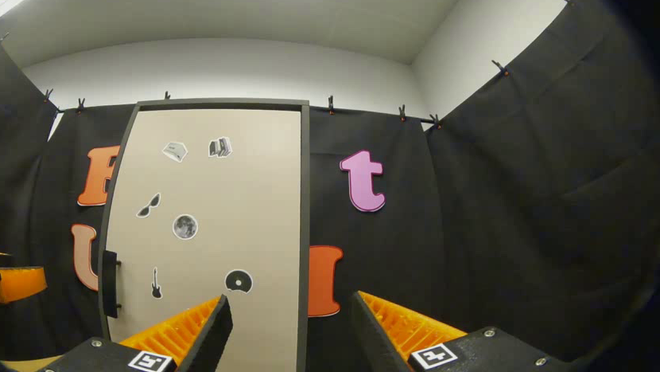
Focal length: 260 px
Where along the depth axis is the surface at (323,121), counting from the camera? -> around 110.0 cm
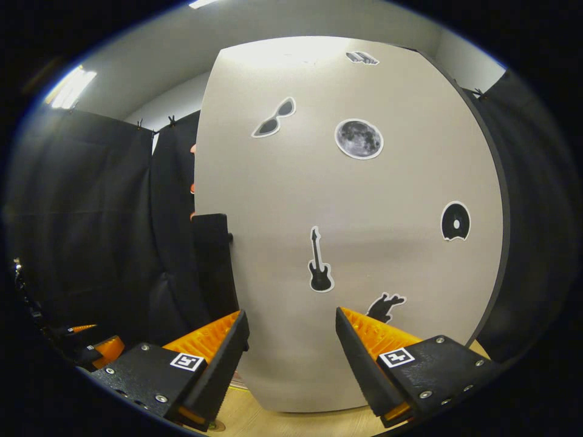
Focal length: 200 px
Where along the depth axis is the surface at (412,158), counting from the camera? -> around 16.1 cm
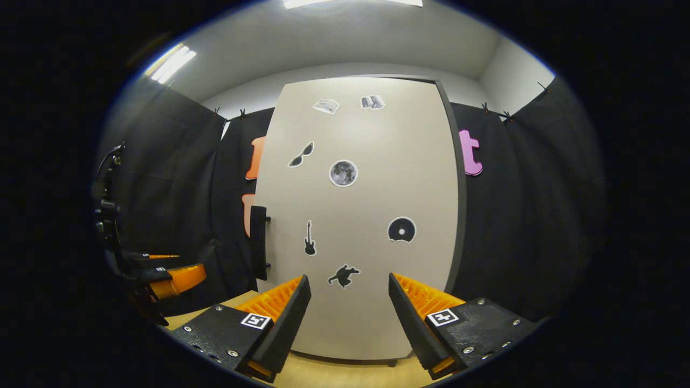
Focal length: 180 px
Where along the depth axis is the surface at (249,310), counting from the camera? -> around 7.3 cm
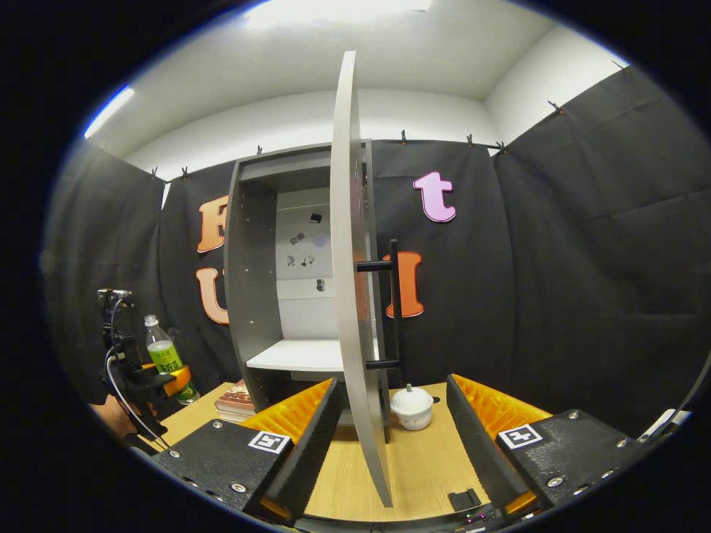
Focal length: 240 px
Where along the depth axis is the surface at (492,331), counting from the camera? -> around 73.8 cm
